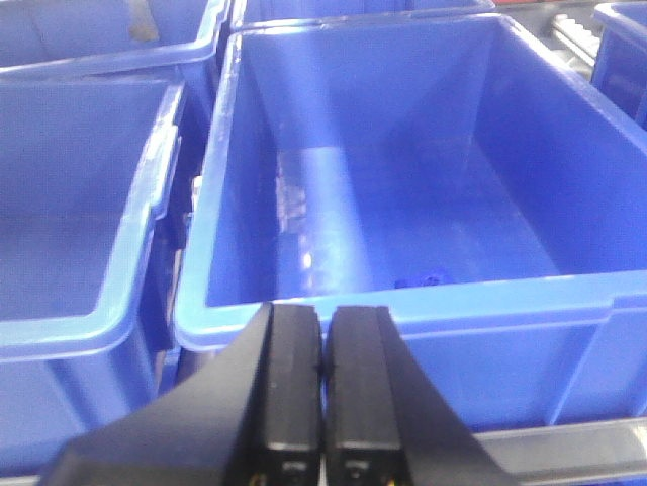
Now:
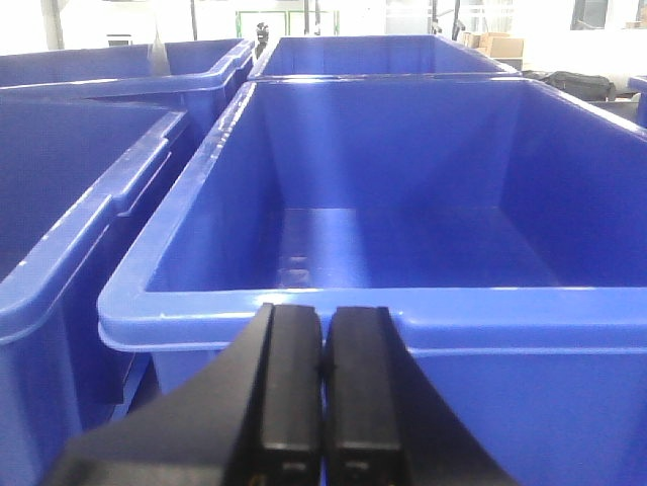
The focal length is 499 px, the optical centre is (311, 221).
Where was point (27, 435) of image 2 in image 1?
[125, 398]
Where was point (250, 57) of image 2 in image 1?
[229, 3]
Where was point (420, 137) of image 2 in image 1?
[399, 77]
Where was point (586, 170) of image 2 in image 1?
[546, 119]
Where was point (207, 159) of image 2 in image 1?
[220, 157]
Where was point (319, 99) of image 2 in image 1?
[303, 47]
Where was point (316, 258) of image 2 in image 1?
[311, 202]
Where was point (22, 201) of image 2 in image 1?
[43, 174]
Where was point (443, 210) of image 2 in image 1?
[422, 142]
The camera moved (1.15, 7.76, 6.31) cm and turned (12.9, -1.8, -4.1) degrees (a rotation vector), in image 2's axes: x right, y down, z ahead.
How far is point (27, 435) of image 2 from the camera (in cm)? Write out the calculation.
Match in image 1: (125, 398)
Lens distortion: small
Without the rotation = (125, 398) rotated by (-12.9, 1.8, 4.1) degrees = (105, 519)
Parallax in y = 519 - 435 = 84 px
Pixels from centre = 519 - 221 = 298 px
Depth = (focal length · move down - pixels from centre · move ahead) / parallax = (499 · 7.76 - 298 · 6.31) / 84 = (3872.24 - 1880.38) / 84 = 1991.86 / 84 = 23.7 cm
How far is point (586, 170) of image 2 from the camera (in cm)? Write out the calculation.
Match in image 1: (546, 119)
Lens distortion: small
Without the rotation = (546, 119) rotated by (-12.9, 1.8, 4.1) degrees = (564, 249)
Parallax in y = 249 - 170 = 79 px
Pixels from centre = 249 - 221 = 28 px
Depth = (focal length · move down - pixels from centre · move ahead) / parallax = (499 · 7.76 - 28 · 6.31) / 79 = (3872.24 - 176.68) / 79 = 3695.56 / 79 = 46.8 cm
